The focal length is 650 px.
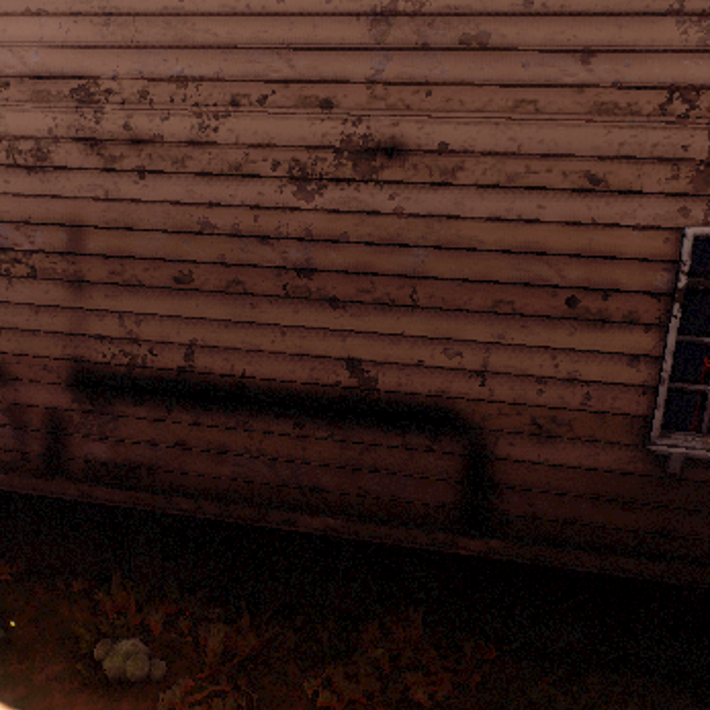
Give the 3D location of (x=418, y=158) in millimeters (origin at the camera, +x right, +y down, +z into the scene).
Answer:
(409, -1346, 4424)

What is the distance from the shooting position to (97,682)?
464 centimetres

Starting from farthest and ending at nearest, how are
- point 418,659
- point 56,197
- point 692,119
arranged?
1. point 418,659
2. point 56,197
3. point 692,119

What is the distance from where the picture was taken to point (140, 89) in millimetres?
4438

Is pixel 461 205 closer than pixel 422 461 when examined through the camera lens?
Yes

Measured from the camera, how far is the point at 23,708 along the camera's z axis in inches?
171

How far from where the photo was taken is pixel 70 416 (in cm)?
517

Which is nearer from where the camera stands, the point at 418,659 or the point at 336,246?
the point at 336,246

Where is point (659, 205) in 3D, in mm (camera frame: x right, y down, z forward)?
(1929, -981, 4387)

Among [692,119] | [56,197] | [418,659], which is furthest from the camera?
[418,659]

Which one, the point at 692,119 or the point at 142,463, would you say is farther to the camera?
the point at 142,463

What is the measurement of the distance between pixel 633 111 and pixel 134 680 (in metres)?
4.99

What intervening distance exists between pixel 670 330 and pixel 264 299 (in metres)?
2.74

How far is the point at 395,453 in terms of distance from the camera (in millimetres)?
5010

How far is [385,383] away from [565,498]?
5.01 feet

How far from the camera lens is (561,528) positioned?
5.05m

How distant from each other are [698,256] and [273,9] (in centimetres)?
330

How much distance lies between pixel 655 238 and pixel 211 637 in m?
4.21

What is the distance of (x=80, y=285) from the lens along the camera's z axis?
16.0 feet

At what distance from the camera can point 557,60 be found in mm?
4197

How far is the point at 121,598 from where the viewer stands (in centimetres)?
527

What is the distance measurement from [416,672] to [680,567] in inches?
79.3

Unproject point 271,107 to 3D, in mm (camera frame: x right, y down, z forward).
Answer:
(-597, -1732, 4405)
